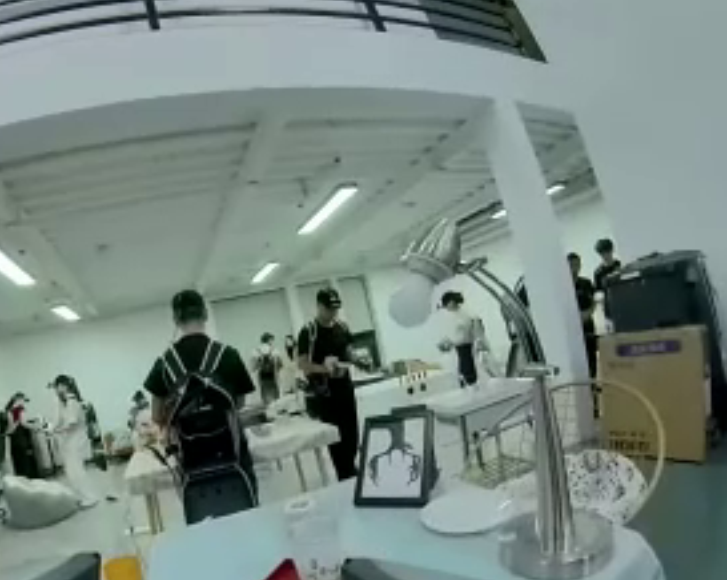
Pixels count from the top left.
> What's the camera depth reading for the point at 451,110?
2.78 m
> Which sits in front relative to the camera, the point at 302,304 or the point at 310,192?
the point at 310,192
> Work out whether the point at 491,57 or the point at 3,203 is the more distant one.
the point at 491,57
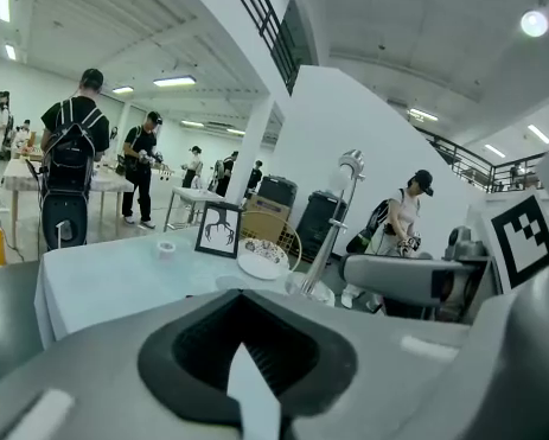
> What's the camera depth reading for the point at 254,115?
2.53 m
> Which sits in front relative to the camera, the point at 160,174 or the point at 260,115?
the point at 260,115
> Work out whether the point at 279,281 or the point at 378,104 is the more distant one.
the point at 378,104
